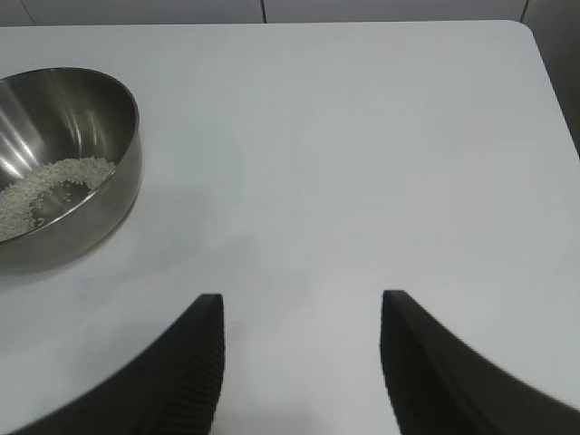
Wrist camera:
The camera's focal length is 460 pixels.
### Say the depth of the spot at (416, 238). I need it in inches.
14.9 inches

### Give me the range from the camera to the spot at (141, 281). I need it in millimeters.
360 millimeters

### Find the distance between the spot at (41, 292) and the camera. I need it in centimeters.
35.6 centimeters

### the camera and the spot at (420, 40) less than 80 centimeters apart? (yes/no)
yes

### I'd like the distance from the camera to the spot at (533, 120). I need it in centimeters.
47.4 centimeters

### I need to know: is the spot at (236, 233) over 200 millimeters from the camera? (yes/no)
yes

